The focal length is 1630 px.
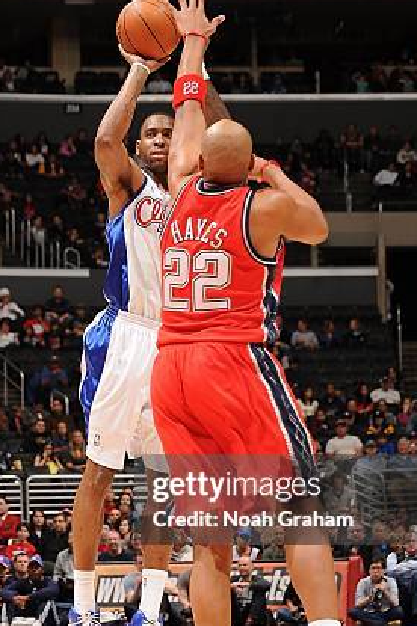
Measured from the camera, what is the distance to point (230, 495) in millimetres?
7270

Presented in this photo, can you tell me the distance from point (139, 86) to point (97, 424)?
1863mm

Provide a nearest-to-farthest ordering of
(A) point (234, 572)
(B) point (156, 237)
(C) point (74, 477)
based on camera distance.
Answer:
(B) point (156, 237)
(A) point (234, 572)
(C) point (74, 477)

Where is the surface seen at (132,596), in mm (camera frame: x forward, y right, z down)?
(18952, -889, 3310)

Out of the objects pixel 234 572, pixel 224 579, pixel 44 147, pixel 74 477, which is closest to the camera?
pixel 224 579

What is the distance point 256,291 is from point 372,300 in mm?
27729

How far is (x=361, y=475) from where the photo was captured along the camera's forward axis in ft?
66.0

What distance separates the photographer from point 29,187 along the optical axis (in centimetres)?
3706

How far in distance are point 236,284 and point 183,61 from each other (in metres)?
1.35

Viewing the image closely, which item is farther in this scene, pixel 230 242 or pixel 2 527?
pixel 2 527

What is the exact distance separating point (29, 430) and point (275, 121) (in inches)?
722

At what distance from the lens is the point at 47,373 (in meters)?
27.5

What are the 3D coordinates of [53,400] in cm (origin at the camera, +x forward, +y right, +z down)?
(2588, -246, 139)

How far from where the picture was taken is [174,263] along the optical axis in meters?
7.38

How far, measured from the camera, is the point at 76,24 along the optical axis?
141ft

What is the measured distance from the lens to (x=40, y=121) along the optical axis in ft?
135

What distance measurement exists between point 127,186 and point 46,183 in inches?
1129

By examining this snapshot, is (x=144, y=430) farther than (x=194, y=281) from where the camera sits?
Yes

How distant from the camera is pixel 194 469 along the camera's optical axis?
7.26 metres

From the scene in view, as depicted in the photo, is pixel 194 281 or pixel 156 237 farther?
pixel 156 237

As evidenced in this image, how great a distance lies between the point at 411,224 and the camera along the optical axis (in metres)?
36.8

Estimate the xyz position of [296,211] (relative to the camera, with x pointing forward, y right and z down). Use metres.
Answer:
(7.07, 0.38, -0.44)

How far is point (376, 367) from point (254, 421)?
2307cm
